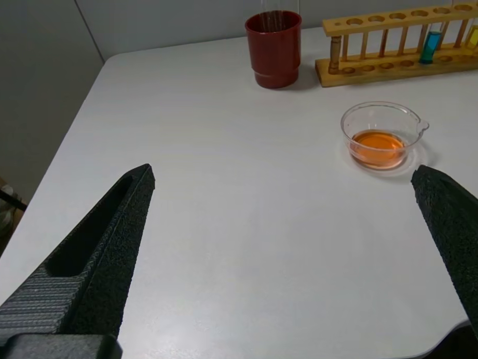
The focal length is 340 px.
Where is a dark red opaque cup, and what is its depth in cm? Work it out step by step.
Pixel: (274, 45)
Opposite edges: (249, 49), (300, 49)
Apparent size = 300 − 249 = 51 px
Actual size ≈ 7.3 cm
Depth = focal length × actual size / apparent size = 340 × 7.3 / 51 = 48.7 cm
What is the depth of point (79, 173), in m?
0.436
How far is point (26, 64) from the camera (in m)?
0.684
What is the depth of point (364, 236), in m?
0.323
